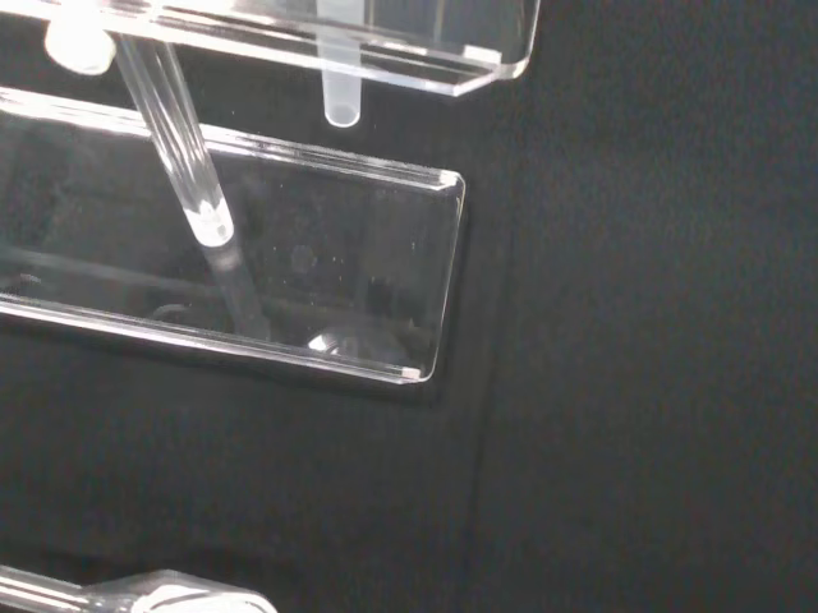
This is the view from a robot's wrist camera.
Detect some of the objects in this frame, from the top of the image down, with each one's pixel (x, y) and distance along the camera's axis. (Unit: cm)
- translucent plastic tube: [151, 70], 21.9 cm
- translucent plastic tube: [341, 92], 20.9 cm

